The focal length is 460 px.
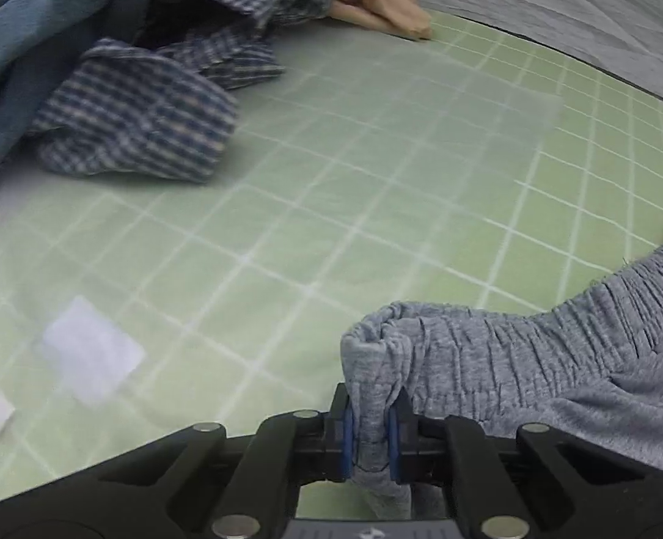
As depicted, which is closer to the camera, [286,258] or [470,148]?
[286,258]

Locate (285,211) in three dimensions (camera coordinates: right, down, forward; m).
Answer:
(-0.025, -0.032, 0.250)

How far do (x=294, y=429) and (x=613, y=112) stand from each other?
0.412 m

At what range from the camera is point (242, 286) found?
219 millimetres

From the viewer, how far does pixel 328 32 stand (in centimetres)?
41.0

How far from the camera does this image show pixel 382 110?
31.8cm

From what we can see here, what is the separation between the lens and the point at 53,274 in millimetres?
222

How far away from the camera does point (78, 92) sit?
0.249m

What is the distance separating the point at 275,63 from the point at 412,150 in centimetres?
14.0

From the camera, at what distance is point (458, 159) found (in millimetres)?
284

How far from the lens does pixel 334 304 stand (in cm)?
21.3

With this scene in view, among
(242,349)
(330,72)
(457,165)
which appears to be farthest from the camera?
(330,72)

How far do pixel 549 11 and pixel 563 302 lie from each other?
1.259ft

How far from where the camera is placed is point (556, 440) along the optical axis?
0.268ft

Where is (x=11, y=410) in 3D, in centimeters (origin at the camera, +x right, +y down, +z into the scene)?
(-15.6, 6.5, 17.2)

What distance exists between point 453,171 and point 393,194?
1.85 inches

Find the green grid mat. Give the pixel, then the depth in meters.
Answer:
(341,184), 0.265 meters

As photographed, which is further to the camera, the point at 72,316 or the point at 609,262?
the point at 609,262
